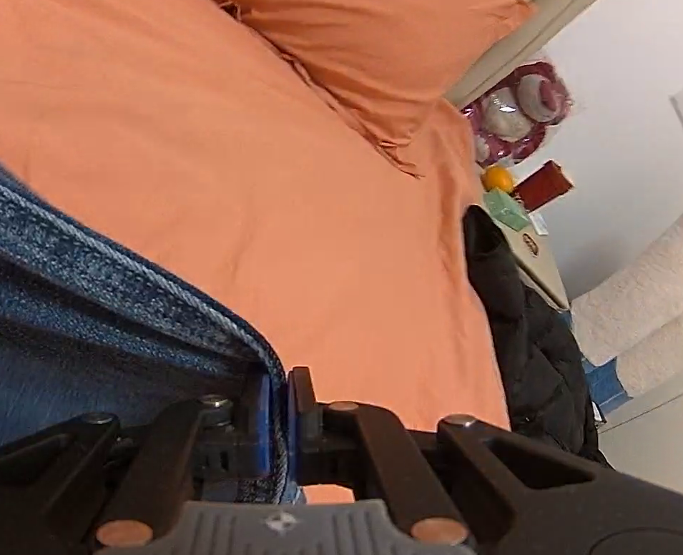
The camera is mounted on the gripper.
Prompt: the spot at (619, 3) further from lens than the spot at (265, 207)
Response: Yes.

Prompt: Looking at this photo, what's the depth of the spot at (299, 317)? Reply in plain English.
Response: The camera depth at the spot at (299, 317) is 440 mm.

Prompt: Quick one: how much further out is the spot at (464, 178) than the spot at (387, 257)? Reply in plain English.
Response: The spot at (464, 178) is more remote from the camera than the spot at (387, 257) by 286 mm.

